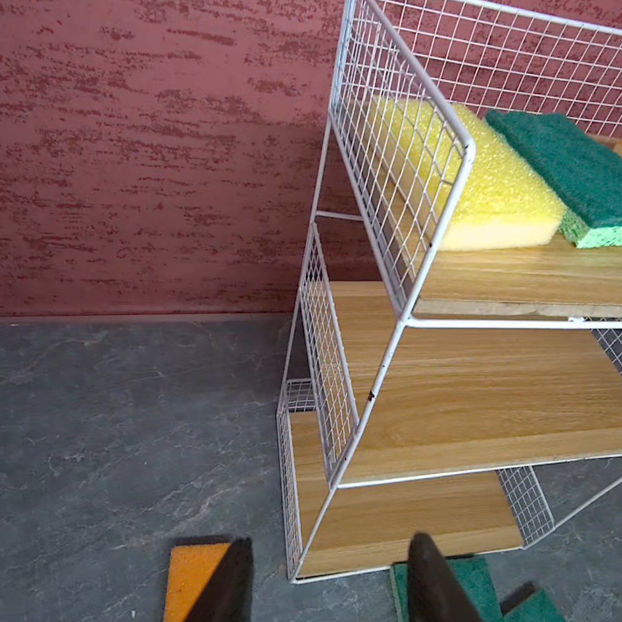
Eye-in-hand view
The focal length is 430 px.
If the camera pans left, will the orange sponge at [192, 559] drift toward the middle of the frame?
Yes
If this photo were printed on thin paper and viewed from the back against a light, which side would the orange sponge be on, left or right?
Right
